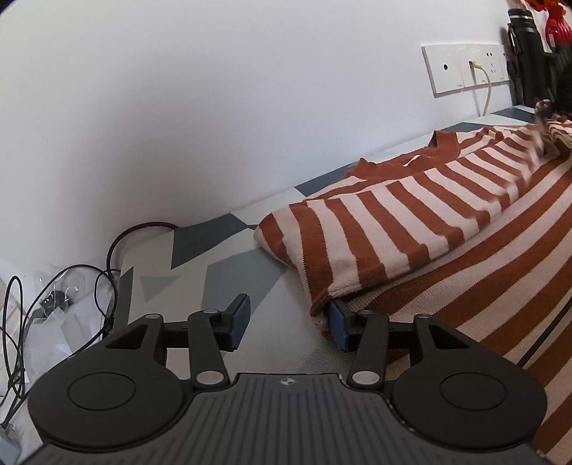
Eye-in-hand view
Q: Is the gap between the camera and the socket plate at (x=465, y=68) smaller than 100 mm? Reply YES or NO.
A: NO
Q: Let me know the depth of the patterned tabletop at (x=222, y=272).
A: Around 253 mm.
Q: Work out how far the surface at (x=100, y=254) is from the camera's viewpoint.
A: It's roughly 354 mm from the lens.
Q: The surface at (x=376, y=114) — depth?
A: Looks like 334 mm.
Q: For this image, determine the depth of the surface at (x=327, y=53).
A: 285 mm, roughly.
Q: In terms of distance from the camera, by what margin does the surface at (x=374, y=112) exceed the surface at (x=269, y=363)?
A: 184 mm behind.
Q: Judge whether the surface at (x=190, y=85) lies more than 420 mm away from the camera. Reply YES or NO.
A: NO
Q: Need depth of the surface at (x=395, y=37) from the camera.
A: The depth is 278 mm.
